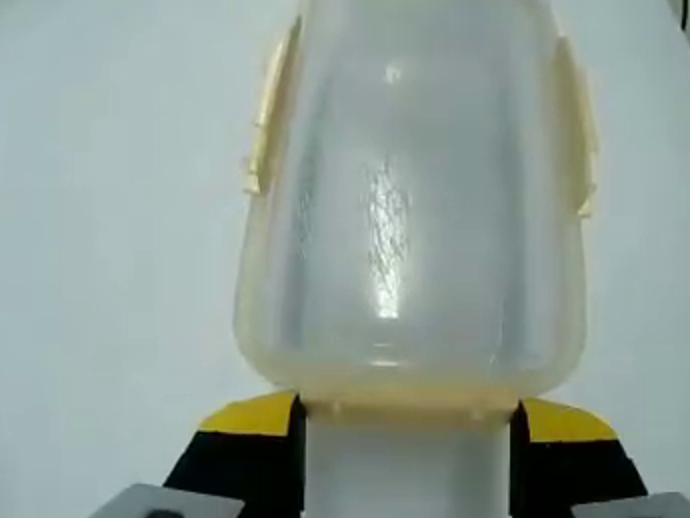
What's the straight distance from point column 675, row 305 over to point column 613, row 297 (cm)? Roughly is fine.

4 centimeters

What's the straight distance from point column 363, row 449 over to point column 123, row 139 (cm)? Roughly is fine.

22 centimeters

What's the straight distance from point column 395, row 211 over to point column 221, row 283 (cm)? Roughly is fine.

9 centimeters

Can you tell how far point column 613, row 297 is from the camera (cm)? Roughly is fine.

18 centimeters

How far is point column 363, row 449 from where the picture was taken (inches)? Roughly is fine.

7 inches

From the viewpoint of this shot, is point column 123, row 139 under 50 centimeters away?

yes

